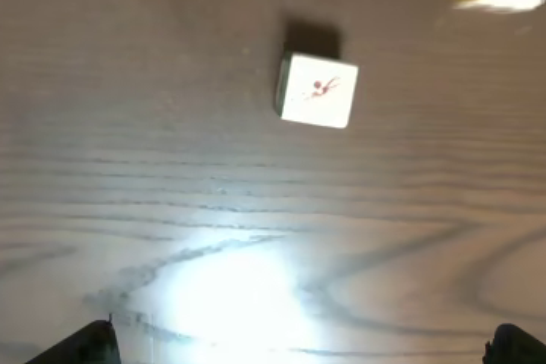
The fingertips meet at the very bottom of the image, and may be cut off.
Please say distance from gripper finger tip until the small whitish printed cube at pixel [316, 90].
I'd put it at 14.9 centimeters.
